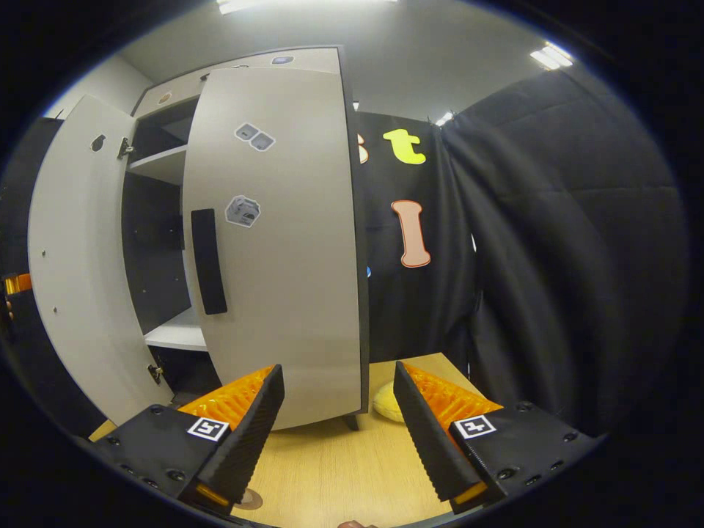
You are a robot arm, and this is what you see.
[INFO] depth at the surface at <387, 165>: 99 centimeters.
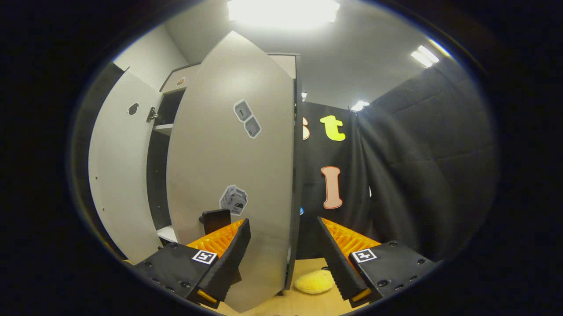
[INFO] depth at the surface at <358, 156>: 103 centimeters.
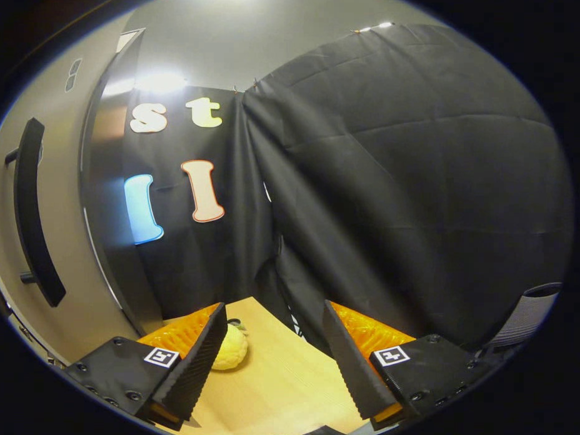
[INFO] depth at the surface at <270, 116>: 94 centimeters.
